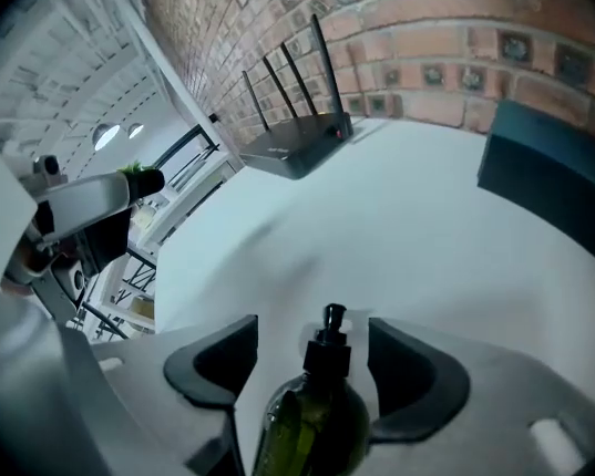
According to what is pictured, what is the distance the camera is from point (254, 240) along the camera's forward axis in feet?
0.764

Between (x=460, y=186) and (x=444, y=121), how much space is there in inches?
6.83

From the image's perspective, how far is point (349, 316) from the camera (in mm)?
124

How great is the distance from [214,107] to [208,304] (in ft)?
5.392

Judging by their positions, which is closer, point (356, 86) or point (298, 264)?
point (298, 264)

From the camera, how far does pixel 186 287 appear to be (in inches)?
9.70

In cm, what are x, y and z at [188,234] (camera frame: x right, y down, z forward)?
(-25.1, -0.8, 35.5)

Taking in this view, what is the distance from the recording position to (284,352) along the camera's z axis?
13.2 centimetres

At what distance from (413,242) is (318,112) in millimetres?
491

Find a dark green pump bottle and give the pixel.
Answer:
(313, 425)

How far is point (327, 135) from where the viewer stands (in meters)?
0.255

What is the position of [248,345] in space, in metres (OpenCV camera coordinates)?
(-0.027, 0.059, 0.082)

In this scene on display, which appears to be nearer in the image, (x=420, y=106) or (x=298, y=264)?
(x=298, y=264)

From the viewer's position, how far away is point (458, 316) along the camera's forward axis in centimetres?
8.5

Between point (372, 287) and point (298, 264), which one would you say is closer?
point (372, 287)

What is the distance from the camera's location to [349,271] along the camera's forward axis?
0.147 metres

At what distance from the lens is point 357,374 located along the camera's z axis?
9.7 cm

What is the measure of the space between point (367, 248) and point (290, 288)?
8.5 cm
